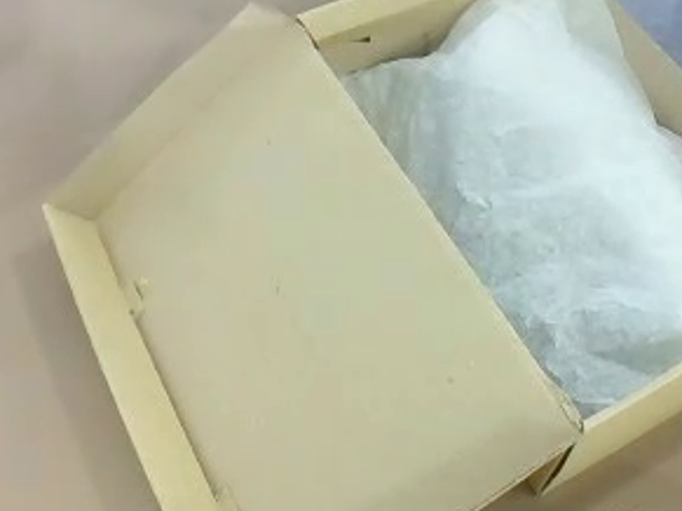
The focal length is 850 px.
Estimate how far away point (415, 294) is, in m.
0.460
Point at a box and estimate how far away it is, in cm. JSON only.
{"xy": [329, 397], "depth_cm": 47.8}
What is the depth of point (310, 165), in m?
0.512
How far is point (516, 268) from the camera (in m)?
0.500
